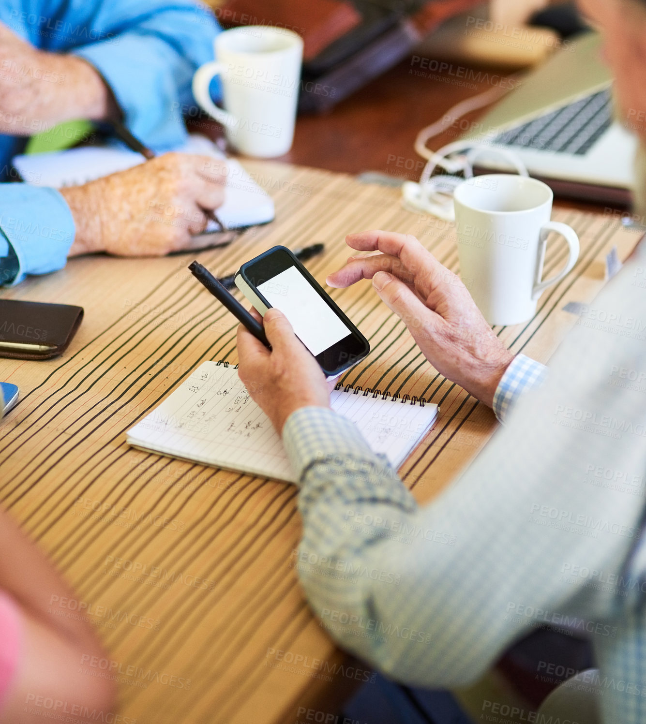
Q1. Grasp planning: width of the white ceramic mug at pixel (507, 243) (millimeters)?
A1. 93 millimetres

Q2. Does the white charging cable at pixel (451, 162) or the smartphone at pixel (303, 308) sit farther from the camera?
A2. the white charging cable

